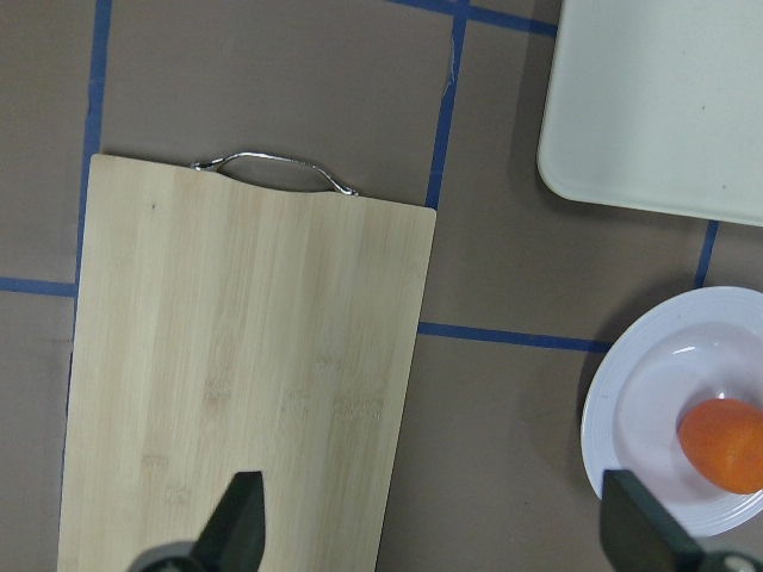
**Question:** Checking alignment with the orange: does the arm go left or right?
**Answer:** right

